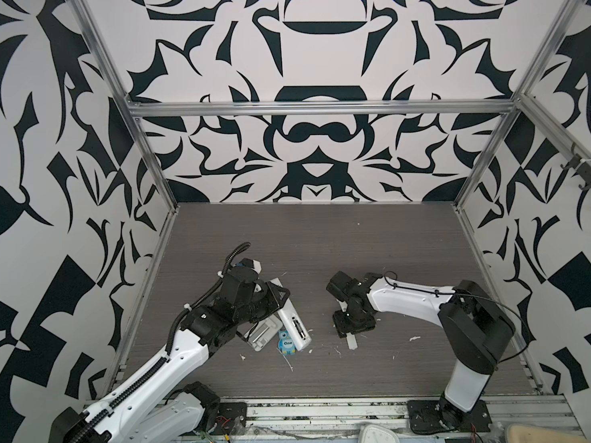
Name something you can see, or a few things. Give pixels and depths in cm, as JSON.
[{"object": "aluminium frame top bar", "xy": [133, 107], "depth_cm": 93.6}]
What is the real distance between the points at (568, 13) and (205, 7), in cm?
89.8
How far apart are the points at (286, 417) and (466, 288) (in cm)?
54.7
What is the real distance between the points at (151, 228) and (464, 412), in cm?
110.8
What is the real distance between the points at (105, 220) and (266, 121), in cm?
57.3
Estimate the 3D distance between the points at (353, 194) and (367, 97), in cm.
39.6
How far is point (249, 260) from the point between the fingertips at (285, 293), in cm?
13.2
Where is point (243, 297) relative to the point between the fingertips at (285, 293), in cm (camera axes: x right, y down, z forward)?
-7.3, -2.8, -18.7
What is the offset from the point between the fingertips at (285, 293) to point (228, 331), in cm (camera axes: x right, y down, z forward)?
-9.4, 2.7, -21.7
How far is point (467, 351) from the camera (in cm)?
48.9
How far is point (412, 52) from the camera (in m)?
0.844
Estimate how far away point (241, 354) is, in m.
0.854
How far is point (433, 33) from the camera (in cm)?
81.0
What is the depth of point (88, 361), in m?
0.798
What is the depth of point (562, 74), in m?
0.789
